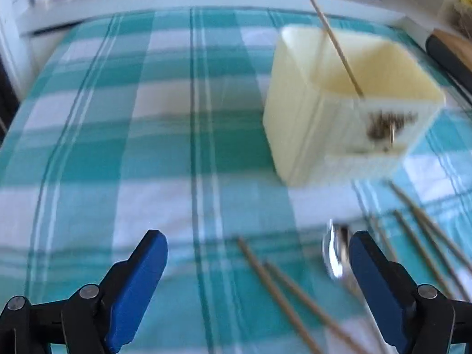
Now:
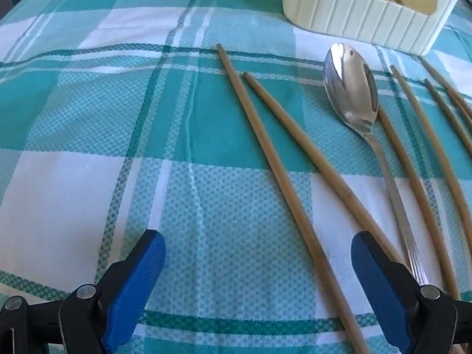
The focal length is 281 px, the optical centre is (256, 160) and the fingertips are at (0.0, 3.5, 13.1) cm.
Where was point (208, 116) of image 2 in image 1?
[254, 310]
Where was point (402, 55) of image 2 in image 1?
[376, 186]
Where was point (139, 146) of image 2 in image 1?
[214, 342]
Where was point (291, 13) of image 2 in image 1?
[283, 175]
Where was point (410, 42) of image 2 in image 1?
[382, 174]
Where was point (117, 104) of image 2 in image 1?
[181, 311]
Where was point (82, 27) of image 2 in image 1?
[100, 213]
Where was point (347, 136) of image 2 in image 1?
[343, 293]
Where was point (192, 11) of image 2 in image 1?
[198, 185]
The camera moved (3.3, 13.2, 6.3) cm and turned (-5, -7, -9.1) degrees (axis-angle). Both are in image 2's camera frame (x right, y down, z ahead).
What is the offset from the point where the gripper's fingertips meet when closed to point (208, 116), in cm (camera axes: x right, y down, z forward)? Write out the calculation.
Match in image 1: (254, 310)
Lens distortion: too large to triangulate
Depth: about 16.1 cm
Right of the camera = (x - centre x) * depth / focal length = (208 - 256) * 16.1 / 281 = -2.8 cm
Down from the camera = (y - centre y) * depth / focal length = (116 - 160) * 16.1 / 281 = -2.5 cm
From the fingertips = (right, down, depth) - fingertips = (-2.8, -2.5, 16.1) - (0.0, 3.5, 13.1) = (-2.8, -6.0, 3.0) cm
Between the fingers? no
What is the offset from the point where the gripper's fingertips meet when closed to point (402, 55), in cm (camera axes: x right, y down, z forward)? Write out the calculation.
Match in image 1: (376, 186)
Lens distortion: too large to triangulate
Depth: about 23.1 cm
Right of the camera: about 14.1 cm
Down from the camera: about -10.1 cm
From the fingertips = (right, down, depth) - fingertips = (14.1, -10.1, 23.1) - (0.0, 3.5, 13.1) = (14.1, -13.6, 10.0) cm
Between the fingers? no
